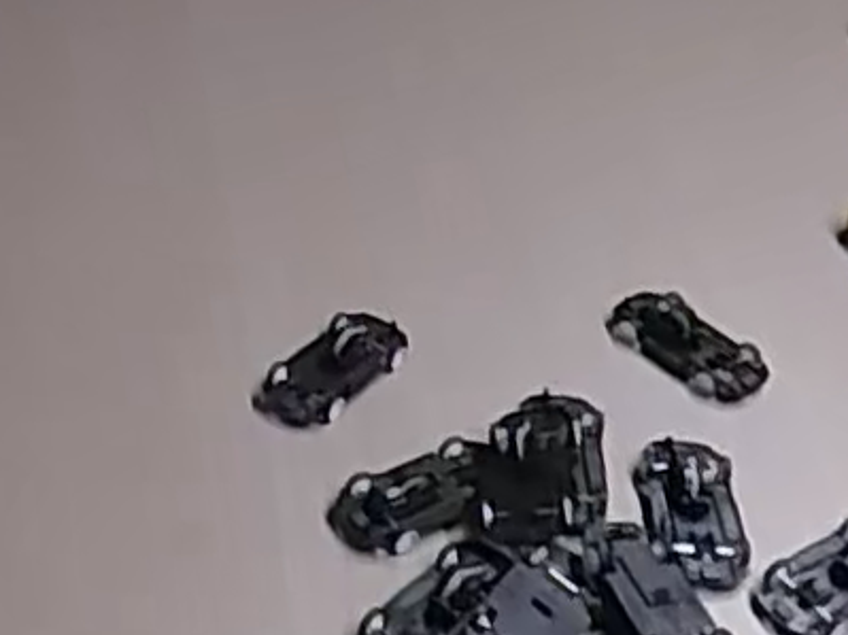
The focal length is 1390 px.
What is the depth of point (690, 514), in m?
0.479
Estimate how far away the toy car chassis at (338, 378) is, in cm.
52.7
